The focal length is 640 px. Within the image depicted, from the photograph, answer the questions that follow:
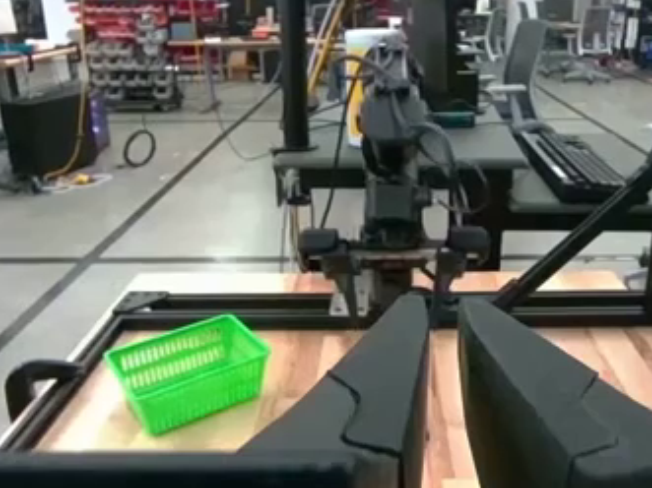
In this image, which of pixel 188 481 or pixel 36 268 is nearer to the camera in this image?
pixel 188 481

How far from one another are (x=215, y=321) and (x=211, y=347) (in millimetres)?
27

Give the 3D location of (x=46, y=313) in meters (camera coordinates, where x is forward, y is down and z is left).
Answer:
(2.413, 0.249, 1.004)

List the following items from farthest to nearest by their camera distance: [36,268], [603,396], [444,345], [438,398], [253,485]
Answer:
[36,268] > [444,345] > [438,398] > [603,396] > [253,485]

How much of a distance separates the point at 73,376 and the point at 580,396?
684 millimetres

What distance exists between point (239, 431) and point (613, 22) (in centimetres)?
432.6

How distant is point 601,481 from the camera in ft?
0.18

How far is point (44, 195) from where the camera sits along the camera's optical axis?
3503mm

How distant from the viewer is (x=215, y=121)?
14.545ft

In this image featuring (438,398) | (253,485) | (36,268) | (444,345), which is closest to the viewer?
(253,485)

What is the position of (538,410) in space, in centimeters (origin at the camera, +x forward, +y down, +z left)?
(6.7, 1.8, -2.3)

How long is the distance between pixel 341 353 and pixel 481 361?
2.020 feet

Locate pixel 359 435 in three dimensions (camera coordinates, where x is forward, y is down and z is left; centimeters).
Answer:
(6.2, 1.8, -0.3)

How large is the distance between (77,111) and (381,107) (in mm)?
3690

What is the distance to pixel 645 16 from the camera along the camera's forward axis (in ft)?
12.92

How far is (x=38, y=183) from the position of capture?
143.04 inches

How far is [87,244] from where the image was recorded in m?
2.92

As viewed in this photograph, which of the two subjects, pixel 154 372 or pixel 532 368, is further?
pixel 154 372

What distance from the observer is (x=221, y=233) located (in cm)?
298.0

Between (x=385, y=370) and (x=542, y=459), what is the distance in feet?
0.07

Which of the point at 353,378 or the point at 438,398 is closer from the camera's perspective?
the point at 353,378

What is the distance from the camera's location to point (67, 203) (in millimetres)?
3396

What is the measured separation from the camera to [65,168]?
12.632ft
